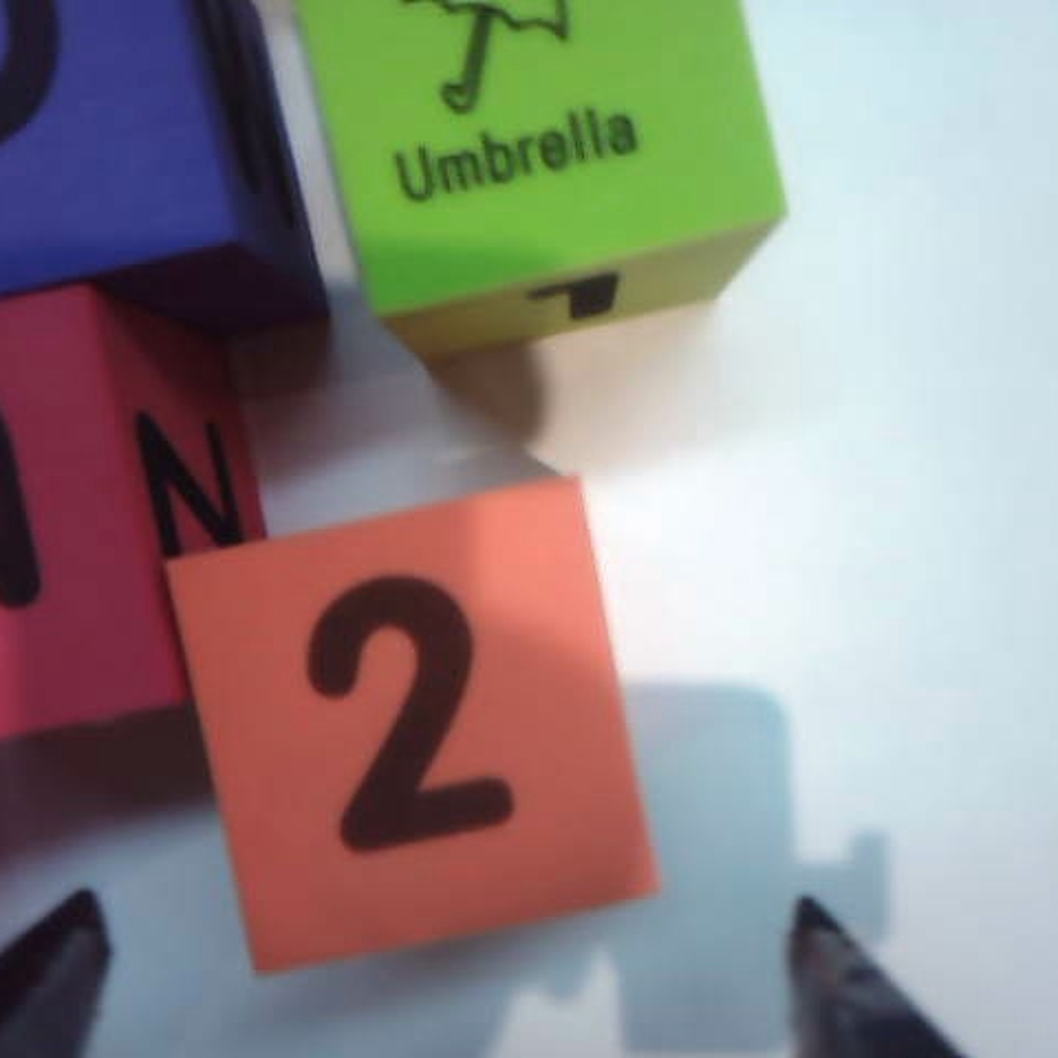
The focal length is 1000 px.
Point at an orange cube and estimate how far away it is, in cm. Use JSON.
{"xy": [413, 724], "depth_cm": 11.7}
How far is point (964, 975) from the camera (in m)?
0.169
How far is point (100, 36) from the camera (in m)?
0.115
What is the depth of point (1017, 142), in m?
0.163
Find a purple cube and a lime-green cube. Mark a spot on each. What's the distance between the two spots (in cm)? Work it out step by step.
Purple cube: at (25, 144), depth: about 11.5 cm
Lime-green cube: at (543, 166), depth: about 11.6 cm
Gap in the image plane: about 5.9 cm
Depth gap = 11.6 - 11.5 = 0.1 cm
Total distance = sqrt(gap in the image plane^2 + depth gap^2) = sqrt(5.9^2 + 0.1^2) = 5.9 cm
